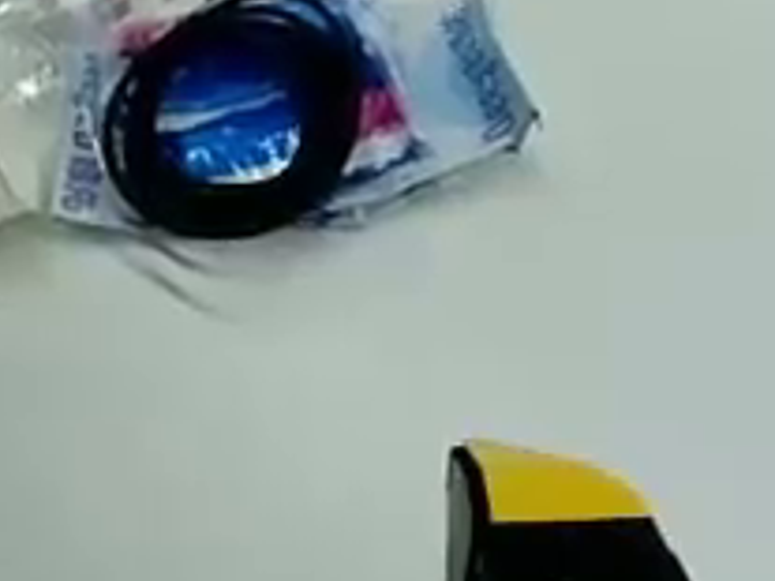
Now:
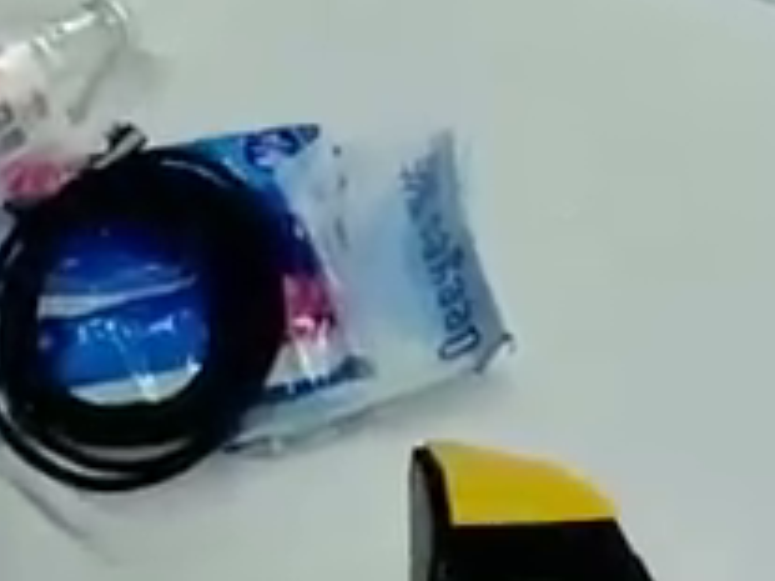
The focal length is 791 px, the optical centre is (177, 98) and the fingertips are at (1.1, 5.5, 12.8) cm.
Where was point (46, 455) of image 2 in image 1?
[164, 237]
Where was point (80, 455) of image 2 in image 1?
[193, 233]
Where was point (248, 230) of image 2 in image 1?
[329, 49]
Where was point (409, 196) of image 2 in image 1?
[449, 37]
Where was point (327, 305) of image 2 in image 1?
[394, 107]
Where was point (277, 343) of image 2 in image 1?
[354, 139]
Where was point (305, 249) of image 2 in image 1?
[374, 64]
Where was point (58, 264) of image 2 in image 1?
[169, 91]
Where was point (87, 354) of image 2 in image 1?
[197, 156]
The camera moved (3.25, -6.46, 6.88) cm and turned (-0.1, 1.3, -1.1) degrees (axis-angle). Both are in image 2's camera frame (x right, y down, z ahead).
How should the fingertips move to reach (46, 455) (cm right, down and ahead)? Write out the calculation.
In image 1: (164, 237)
Lens distortion: too large to triangulate
Depth by eye ≈ 24.6 cm
Right of the camera ≈ -4.4 cm
Down from the camera ≈ 12.1 cm
From the fingertips = (right, down, depth) − fingertips = (-4.4, 12.1, 24.6) − (1.1, 5.5, 12.8) = (-5.5, 6.6, 11.8) cm
Between the fingers? no
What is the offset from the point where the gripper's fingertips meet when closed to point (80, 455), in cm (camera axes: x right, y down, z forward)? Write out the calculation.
In image 1: (193, 233)
Lens distortion: too large to triangulate
Depth by eye ≈ 23.5 cm
Right of the camera ≈ -3.1 cm
Down from the camera ≈ 11.5 cm
From the fingertips = (right, down, depth) − fingertips = (-3.1, 11.5, 23.5) − (1.1, 5.5, 12.8) = (-4.2, 6.0, 10.7) cm
Between the fingers? no
